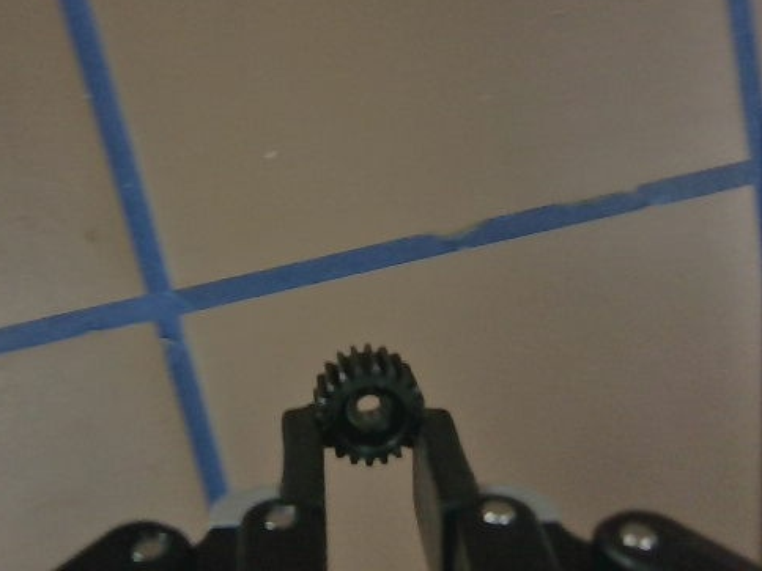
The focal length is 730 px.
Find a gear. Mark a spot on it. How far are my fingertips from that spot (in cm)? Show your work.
Where the fingertips would meet: pixel (367, 456), depth ~ 16.0 cm
Gear: pixel (381, 406), depth ~ 15.4 cm
Forward = object depth - fingertip depth = 15.4 - 16.0 = -0.6 cm
Right of the fingertips ~ 0.3 cm
Down from the fingertips ~ -1.3 cm
Distance = sqrt(forward**2 + right**2 + down**2) = sqrt((-0.6)**2 + 0.3**2 + (-1.3)**2) = 1.5 cm
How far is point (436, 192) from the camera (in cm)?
28.3
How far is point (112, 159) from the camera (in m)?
0.272
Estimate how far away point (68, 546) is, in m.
0.298
